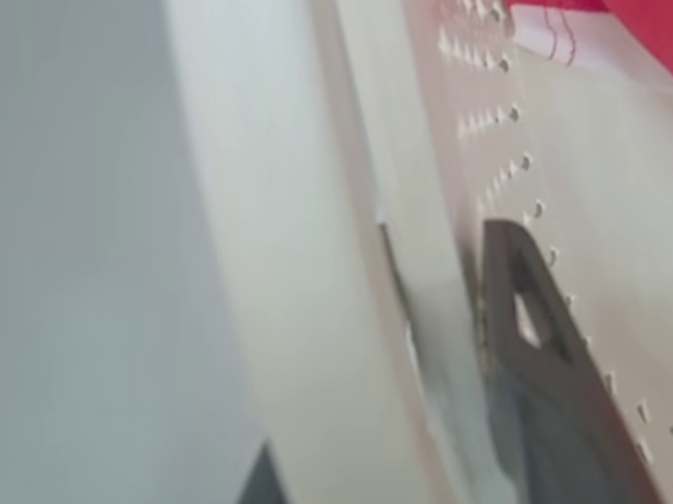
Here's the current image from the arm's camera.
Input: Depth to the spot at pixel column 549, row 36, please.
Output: 17.8 centimeters.
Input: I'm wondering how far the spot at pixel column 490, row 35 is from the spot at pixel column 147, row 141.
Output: 26.0 centimeters.
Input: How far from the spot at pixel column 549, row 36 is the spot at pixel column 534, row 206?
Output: 4.1 centimeters.
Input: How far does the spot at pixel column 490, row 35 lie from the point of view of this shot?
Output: 17.5 centimeters.
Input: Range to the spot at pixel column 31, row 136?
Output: 41.2 centimeters.
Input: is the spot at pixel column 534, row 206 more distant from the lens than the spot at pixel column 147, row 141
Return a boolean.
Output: False
